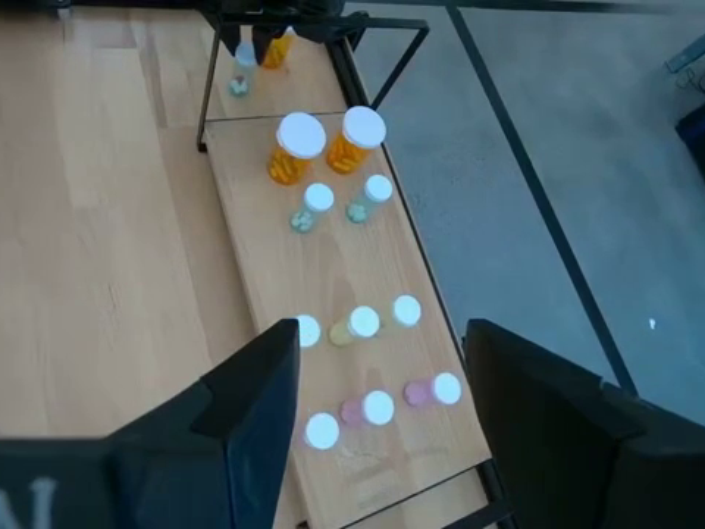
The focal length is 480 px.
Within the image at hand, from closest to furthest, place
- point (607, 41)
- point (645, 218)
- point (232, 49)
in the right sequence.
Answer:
point (232, 49)
point (645, 218)
point (607, 41)

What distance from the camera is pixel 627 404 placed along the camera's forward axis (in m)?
0.07

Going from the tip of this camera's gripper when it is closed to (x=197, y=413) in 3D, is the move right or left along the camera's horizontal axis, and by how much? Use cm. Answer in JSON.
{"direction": "left", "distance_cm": 2.6}

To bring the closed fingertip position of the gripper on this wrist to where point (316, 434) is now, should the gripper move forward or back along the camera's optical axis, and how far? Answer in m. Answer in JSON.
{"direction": "forward", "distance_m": 0.286}

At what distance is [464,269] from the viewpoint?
1774 mm

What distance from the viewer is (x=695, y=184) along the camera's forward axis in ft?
8.28

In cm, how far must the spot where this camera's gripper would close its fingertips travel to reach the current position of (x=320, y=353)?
34.5

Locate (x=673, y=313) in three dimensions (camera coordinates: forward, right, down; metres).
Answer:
(2.155, 1.421, 0.217)

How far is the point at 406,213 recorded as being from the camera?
54.0cm

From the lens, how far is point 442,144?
1920mm

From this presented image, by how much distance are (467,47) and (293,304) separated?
6.877 feet

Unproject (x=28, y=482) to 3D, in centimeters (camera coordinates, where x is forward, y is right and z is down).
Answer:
(3.3, -2.3, 1.6)

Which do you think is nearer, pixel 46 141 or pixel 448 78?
pixel 46 141

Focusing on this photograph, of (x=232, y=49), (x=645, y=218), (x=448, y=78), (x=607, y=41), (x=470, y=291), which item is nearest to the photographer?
(x=232, y=49)

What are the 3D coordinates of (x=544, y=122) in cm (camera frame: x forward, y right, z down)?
(221.1, 88.1, -65.4)

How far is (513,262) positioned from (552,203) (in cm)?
39.2

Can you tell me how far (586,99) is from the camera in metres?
2.40

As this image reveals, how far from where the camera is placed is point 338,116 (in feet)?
1.81

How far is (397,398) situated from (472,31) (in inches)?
86.64

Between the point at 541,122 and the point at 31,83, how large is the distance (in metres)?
2.16

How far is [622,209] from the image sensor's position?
2.23 metres

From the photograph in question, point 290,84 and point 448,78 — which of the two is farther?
point 448,78

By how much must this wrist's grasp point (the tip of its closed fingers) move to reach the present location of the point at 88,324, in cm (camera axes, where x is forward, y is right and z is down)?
(30.5, -24.3, 3.6)

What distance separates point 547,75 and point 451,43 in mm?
542

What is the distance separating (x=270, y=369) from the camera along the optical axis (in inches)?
3.12

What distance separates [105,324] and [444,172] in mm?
1627
